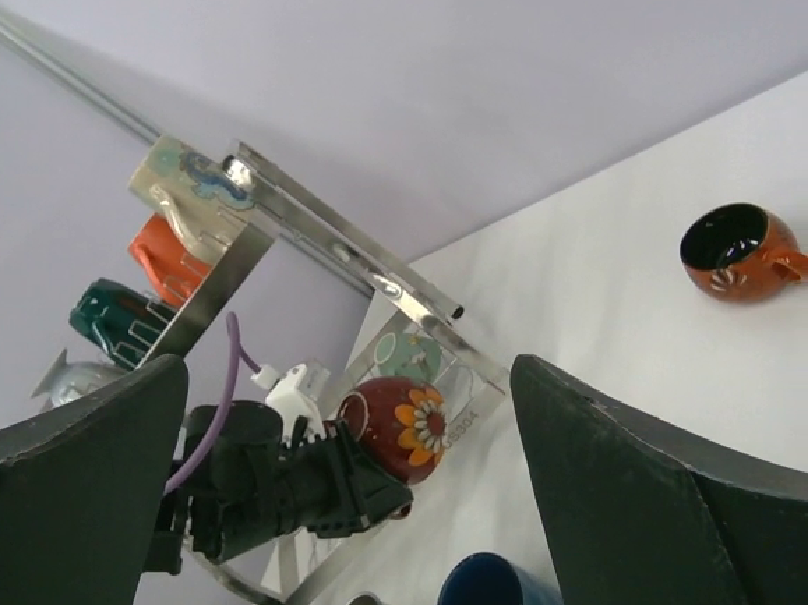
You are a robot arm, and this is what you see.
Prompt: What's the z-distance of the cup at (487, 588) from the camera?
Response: 45.6 cm or so.

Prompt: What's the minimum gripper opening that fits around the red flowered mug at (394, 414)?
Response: Looks like 10.6 cm.

